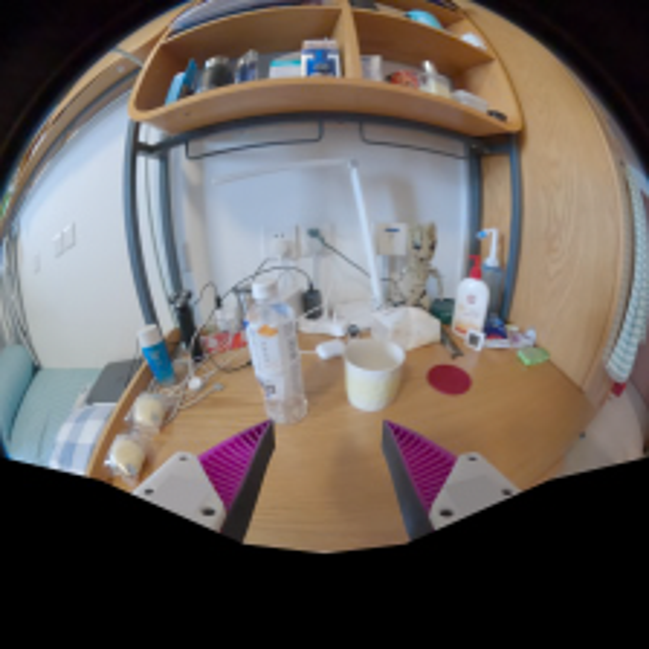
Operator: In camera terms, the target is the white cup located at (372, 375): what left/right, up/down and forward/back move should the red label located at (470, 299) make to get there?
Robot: Left: 0.283 m; down: 0.133 m; back: 0.178 m.
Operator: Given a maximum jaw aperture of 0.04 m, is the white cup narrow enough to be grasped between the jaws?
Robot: No.
